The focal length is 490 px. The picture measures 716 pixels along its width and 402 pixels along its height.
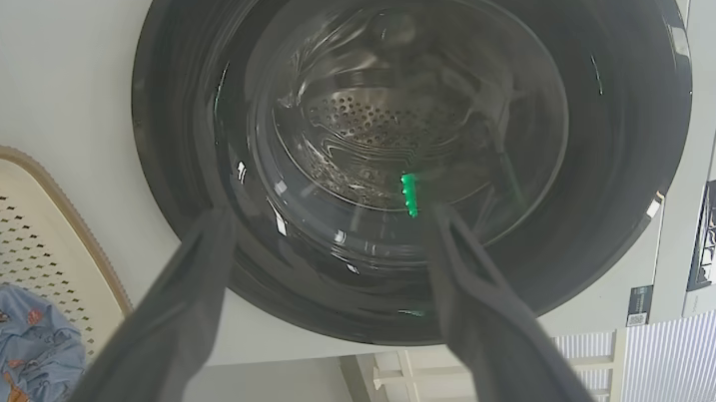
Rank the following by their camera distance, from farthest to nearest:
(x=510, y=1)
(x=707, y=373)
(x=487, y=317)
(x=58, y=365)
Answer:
(x=707, y=373), (x=58, y=365), (x=510, y=1), (x=487, y=317)

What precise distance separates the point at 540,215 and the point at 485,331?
0.45 meters

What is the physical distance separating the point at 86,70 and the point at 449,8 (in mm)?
329

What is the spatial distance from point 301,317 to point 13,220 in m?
0.31

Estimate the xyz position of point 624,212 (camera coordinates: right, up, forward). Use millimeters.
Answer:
(245, -11, 456)

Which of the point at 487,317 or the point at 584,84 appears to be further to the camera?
the point at 584,84

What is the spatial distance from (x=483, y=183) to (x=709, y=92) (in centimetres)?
21.2

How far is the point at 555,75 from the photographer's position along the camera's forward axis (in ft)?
1.38

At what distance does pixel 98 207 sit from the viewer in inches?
20.61

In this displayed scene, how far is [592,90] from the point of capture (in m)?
0.41

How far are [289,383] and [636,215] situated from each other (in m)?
1.12

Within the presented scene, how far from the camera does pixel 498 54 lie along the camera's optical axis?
16.96 inches

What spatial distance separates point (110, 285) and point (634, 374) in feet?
7.26

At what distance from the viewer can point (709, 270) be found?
1.801 ft

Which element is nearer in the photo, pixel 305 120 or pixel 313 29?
pixel 313 29

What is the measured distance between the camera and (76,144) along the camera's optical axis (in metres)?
0.48

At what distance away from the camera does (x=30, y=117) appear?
0.46m

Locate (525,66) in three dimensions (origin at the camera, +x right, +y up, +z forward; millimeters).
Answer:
(148, 118, 428)

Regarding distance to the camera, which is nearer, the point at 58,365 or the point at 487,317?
the point at 487,317

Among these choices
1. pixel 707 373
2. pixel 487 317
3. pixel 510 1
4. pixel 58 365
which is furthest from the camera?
pixel 707 373

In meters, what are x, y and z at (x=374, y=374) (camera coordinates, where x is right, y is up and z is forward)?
(0.068, -0.689, 1.990)

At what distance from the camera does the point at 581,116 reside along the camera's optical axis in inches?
16.95

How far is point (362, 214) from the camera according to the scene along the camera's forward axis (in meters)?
0.56
